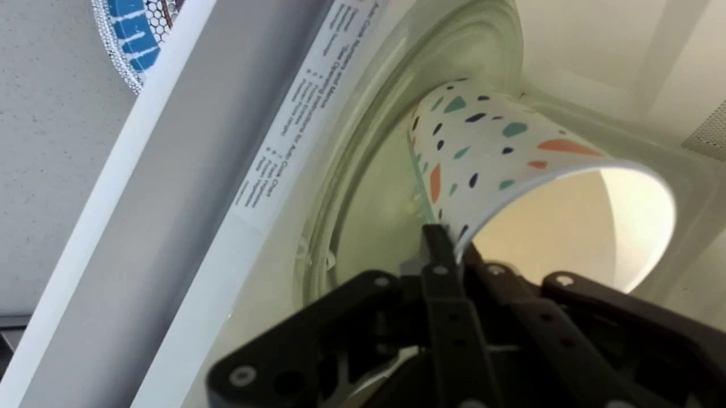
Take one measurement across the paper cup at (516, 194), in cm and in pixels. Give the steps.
True span ≈ 12.8 cm
Edge pixels: (408, 138), (654, 265)
Span in the image = √((654 - 408)² + (265 - 138)²) = 277 px
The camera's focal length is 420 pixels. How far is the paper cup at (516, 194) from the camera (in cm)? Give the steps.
Depth = focal length · true span / span in the image = 420 · 12.8 / 277 = 19.4 cm
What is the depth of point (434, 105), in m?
0.22
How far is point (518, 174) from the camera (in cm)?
14.4
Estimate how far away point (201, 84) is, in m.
0.19
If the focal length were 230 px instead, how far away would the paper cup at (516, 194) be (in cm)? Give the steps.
Depth = focal length · true span / span in the image = 230 · 12.8 / 277 = 10.6 cm
